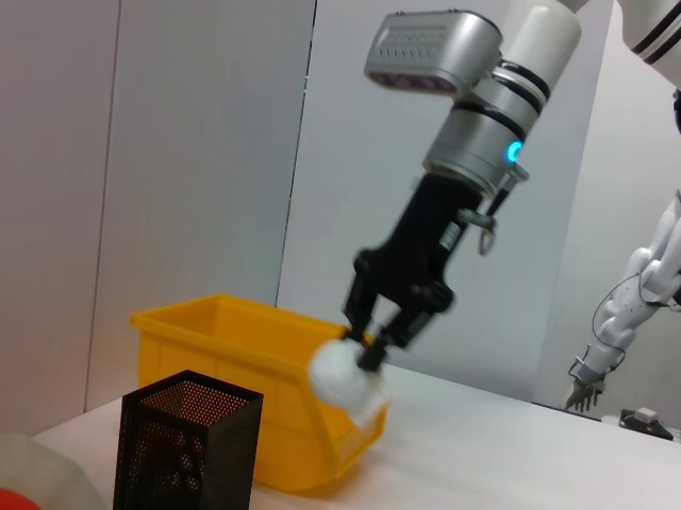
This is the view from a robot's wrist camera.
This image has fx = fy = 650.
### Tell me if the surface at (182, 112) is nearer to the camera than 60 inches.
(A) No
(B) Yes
(B) Yes

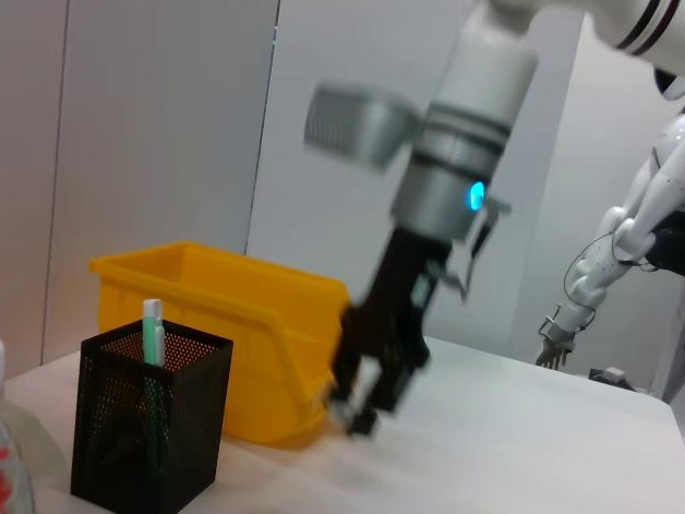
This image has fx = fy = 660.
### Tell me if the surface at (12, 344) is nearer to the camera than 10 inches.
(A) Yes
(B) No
(B) No

